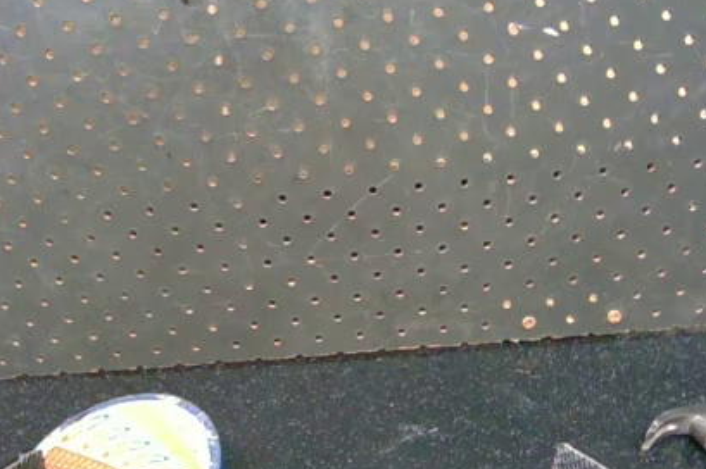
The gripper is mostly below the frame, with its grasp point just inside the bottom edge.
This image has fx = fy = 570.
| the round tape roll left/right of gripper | left |
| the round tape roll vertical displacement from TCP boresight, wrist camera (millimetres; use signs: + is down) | 141 |
